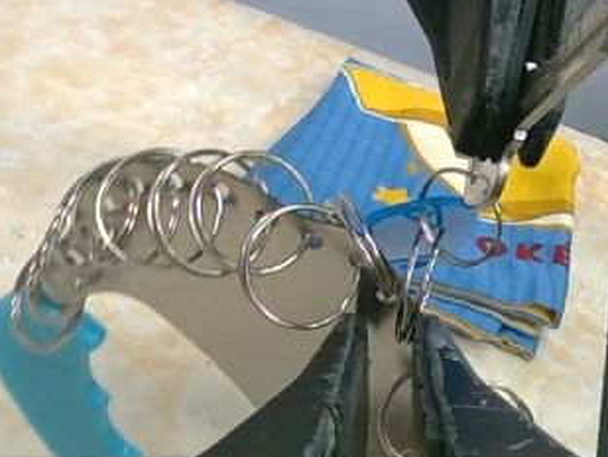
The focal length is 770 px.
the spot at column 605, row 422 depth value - 40 cm
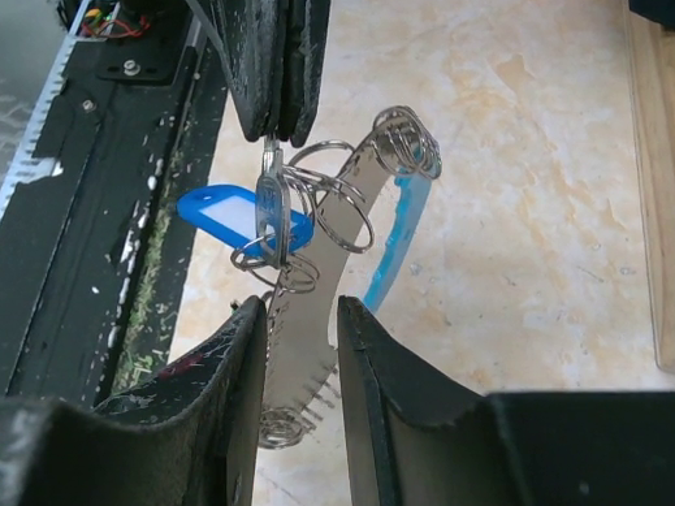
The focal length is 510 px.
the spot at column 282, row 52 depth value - 10 cm
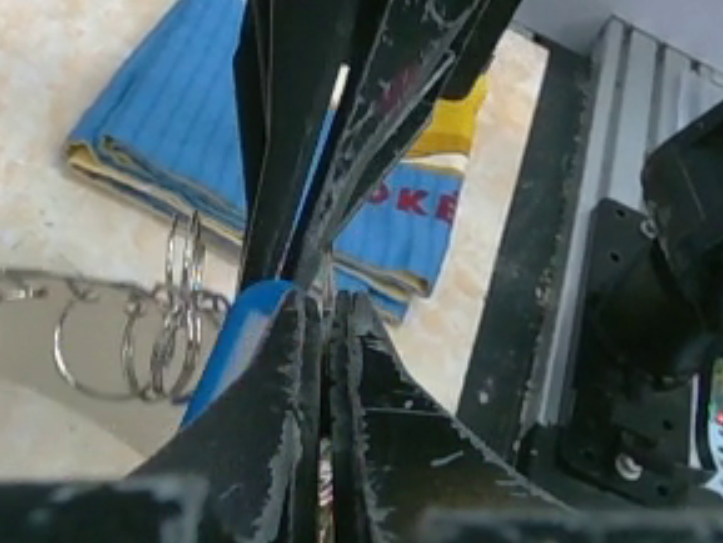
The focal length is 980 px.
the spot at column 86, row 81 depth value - 52 cm
